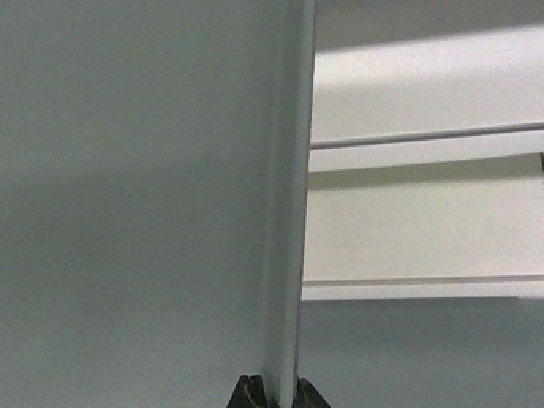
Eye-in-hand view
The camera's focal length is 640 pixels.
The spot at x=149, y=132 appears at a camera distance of 0.126 metres.
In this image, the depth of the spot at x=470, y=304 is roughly 0.910 metres.
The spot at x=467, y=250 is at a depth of 0.816 metres.
